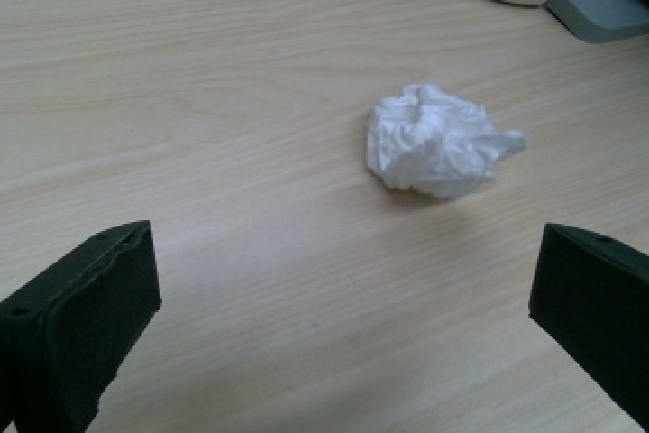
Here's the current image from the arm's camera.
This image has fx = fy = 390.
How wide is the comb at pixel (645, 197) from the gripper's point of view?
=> No comb in view, so I can't say.
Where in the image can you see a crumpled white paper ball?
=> (437, 141)
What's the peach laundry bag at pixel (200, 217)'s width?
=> The camera can't see the peach laundry bag from here.
